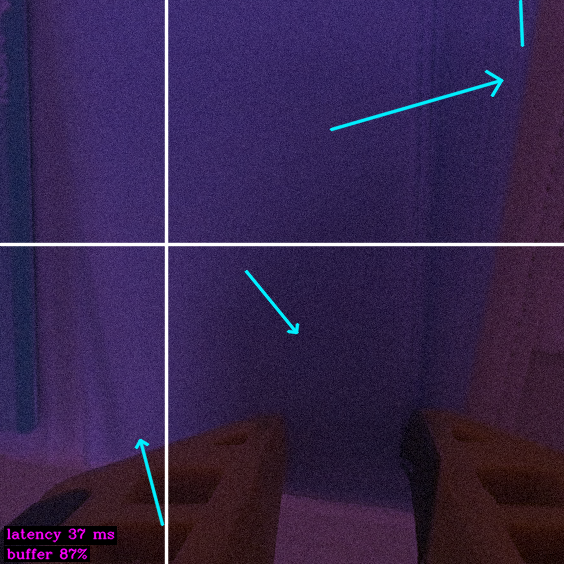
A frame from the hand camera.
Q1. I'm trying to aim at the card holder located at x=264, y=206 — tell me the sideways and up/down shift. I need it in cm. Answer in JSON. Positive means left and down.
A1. {"left_cm": 1.6, "down_cm": -3.9}

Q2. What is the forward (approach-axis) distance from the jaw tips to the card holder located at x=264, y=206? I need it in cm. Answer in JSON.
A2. {"value_cm": 1.7}

